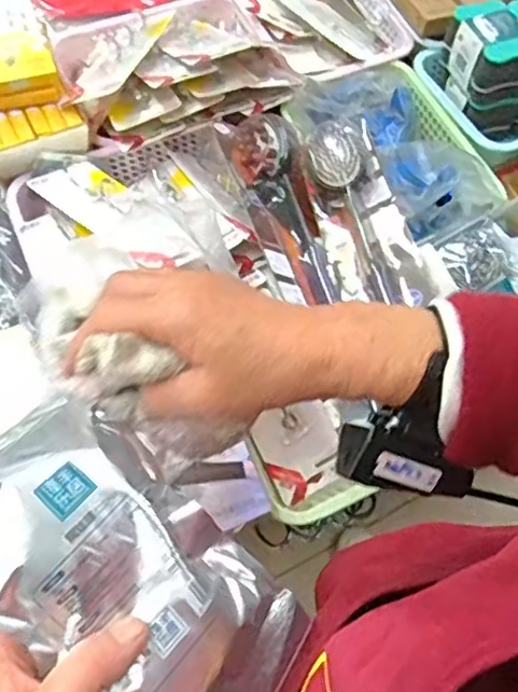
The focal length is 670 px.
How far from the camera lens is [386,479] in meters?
0.353

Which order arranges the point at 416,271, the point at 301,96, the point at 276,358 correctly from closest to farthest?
the point at 276,358 < the point at 416,271 < the point at 301,96

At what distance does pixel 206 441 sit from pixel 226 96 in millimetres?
658

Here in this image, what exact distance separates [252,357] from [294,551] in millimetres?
635

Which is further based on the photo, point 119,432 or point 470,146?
point 470,146

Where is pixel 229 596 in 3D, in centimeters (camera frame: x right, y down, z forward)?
(-1.3, 12.0, 34.1)

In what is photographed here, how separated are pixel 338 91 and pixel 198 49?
0.199m

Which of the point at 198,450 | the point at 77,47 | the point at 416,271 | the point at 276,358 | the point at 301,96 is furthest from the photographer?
the point at 77,47

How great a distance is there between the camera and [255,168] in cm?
83.5

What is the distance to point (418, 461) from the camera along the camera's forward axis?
356 mm

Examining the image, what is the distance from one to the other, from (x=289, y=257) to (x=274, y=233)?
0.128ft

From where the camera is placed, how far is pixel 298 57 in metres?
1.024

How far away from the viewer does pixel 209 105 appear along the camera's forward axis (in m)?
0.885

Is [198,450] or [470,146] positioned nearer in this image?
[198,450]

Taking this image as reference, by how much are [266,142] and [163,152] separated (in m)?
0.162

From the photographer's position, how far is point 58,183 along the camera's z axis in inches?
32.37

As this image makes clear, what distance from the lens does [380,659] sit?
0.784ft

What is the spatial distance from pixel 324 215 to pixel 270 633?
57.6 centimetres

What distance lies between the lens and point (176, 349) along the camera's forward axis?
1.099 ft

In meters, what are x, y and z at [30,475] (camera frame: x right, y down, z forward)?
(-0.100, 0.056, 0.310)

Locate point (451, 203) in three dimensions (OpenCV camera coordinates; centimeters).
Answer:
(25.4, -18.8, 86.1)

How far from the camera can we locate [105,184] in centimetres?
82.5

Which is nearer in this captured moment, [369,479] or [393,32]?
[369,479]
